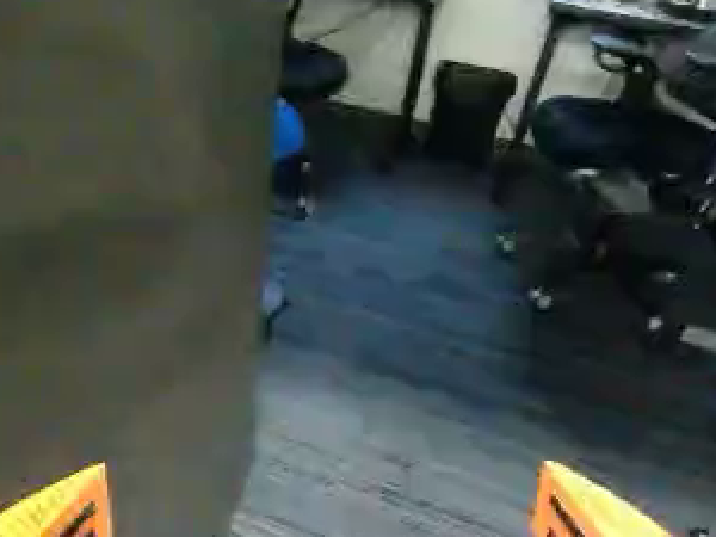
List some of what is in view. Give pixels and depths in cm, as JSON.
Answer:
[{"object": "table", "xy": [600, 5], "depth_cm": 235.3}]

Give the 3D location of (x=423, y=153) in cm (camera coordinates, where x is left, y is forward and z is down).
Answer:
(-31.7, 302.5, -56.4)

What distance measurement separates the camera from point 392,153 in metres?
2.904

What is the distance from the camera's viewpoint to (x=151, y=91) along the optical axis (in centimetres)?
44.3

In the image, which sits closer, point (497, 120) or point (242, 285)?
point (242, 285)

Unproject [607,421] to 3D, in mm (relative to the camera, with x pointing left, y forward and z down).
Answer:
(-648, 1503, 403)

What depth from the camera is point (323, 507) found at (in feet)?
3.725

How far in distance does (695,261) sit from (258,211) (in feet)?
7.100

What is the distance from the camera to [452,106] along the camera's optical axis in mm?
2883

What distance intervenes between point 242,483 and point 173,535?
408mm

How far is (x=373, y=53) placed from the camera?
3.117 meters

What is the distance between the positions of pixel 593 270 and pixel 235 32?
1891 millimetres

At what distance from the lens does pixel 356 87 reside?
3222mm

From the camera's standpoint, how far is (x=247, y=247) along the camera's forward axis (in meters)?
0.781

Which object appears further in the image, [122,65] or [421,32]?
[421,32]

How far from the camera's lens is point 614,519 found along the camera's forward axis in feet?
0.475

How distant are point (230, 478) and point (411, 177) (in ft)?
6.480

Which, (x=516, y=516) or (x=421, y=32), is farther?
(x=421, y=32)
